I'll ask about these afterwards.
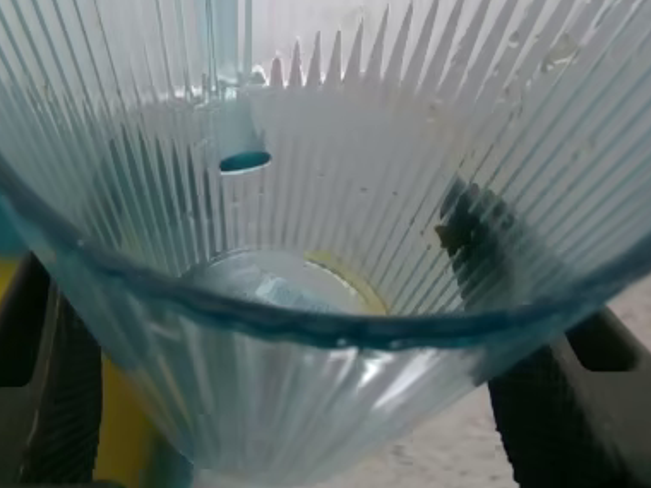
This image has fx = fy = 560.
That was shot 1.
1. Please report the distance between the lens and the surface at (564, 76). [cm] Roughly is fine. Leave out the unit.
10
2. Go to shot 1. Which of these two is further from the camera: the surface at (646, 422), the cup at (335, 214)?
cup at (335, 214)
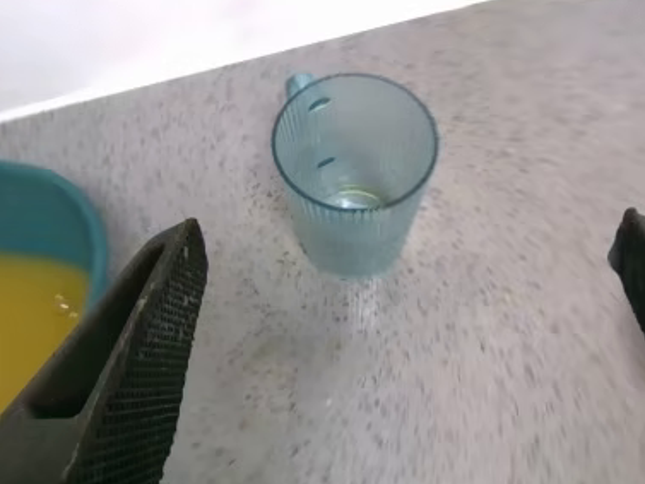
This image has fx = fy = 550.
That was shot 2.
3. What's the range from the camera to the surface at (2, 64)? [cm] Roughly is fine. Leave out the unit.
41
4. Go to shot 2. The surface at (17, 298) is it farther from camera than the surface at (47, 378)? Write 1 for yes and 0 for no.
1
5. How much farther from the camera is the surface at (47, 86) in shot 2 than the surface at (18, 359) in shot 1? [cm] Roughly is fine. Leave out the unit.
35
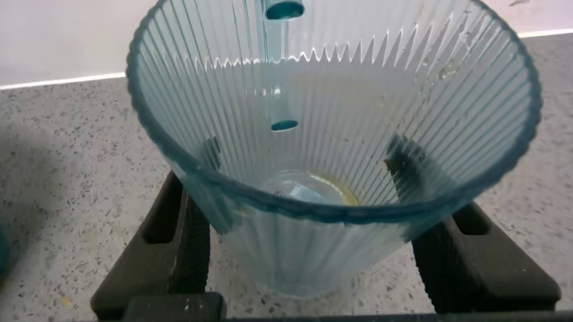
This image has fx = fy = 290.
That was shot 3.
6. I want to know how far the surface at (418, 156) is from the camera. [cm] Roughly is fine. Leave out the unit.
11
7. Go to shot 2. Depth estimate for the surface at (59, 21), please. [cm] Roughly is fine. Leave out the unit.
39
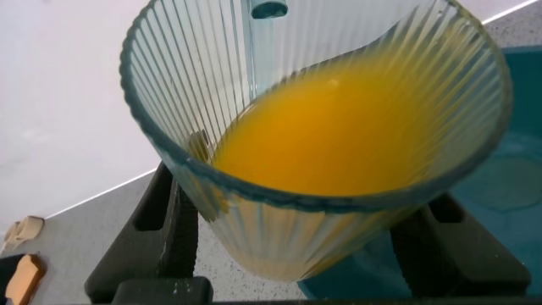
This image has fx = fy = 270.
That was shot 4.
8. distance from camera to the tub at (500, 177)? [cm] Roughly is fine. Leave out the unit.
23
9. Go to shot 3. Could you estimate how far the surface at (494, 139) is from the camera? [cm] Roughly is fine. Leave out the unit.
7
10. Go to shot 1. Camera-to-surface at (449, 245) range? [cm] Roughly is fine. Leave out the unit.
13
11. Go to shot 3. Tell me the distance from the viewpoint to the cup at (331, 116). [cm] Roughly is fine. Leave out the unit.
14
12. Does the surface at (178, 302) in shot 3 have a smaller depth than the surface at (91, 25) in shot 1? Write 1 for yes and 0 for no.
1
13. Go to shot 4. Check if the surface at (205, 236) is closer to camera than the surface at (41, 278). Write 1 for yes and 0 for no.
1
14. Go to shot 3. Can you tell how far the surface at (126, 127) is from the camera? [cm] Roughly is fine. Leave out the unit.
25
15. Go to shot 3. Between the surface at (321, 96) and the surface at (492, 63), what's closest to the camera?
surface at (492, 63)
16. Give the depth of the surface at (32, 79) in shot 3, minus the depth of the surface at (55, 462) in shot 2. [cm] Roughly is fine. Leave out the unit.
20
